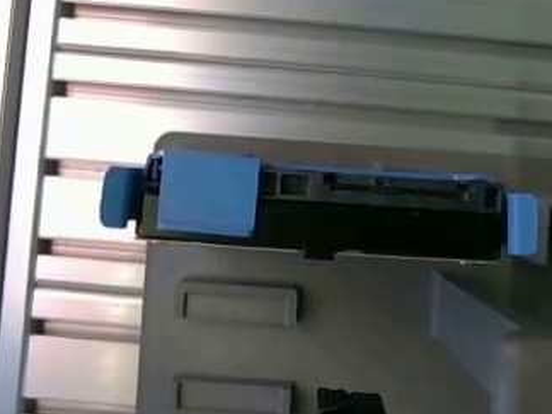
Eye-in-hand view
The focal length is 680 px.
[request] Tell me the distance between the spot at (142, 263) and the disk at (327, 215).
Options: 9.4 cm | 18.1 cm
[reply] 18.1 cm
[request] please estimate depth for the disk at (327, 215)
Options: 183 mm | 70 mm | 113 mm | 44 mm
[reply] 183 mm
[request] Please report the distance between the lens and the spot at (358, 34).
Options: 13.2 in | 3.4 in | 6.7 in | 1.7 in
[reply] 13.2 in
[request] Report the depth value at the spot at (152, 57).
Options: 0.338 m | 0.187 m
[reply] 0.338 m
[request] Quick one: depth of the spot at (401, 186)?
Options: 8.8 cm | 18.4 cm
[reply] 18.4 cm
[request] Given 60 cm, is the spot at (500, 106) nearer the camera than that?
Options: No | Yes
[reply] Yes
